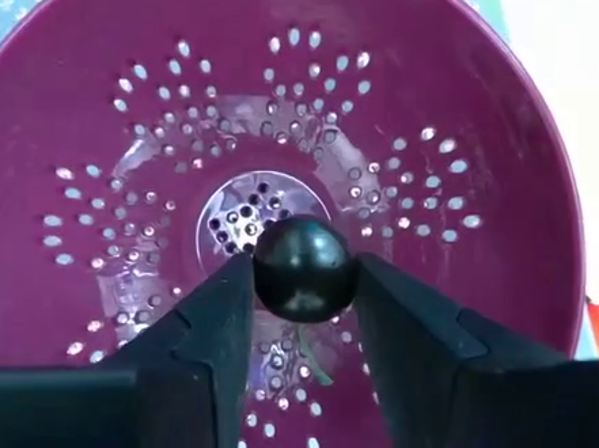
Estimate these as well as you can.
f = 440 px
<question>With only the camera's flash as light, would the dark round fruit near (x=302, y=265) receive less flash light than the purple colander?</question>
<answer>No.</answer>
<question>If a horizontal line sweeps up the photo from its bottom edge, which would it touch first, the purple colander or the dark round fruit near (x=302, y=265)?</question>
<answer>The dark round fruit.</answer>
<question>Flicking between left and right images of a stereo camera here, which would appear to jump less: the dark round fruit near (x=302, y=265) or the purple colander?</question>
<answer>The purple colander.</answer>
